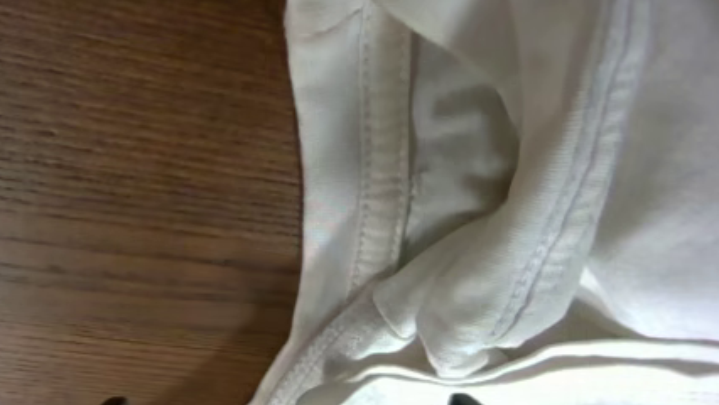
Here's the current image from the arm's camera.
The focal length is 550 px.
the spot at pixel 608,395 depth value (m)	0.14
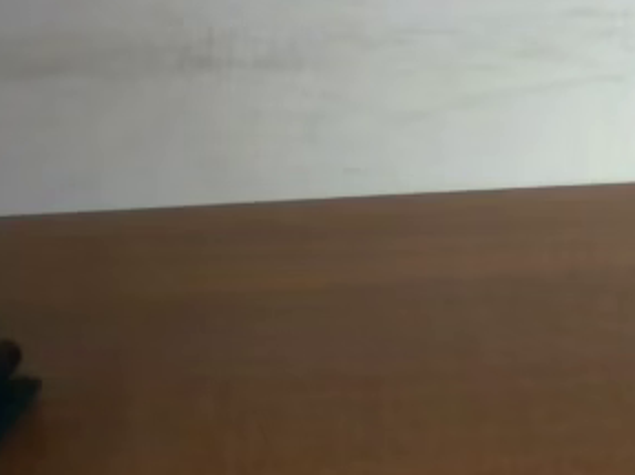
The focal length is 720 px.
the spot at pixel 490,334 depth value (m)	0.42
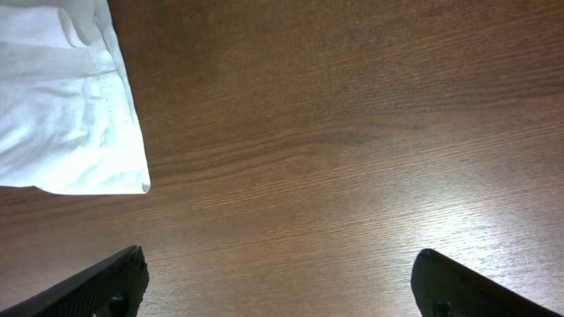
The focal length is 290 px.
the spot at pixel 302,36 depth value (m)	0.24
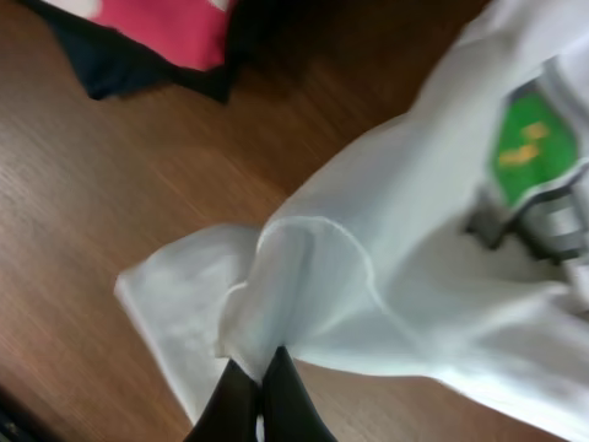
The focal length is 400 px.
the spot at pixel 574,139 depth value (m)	0.26
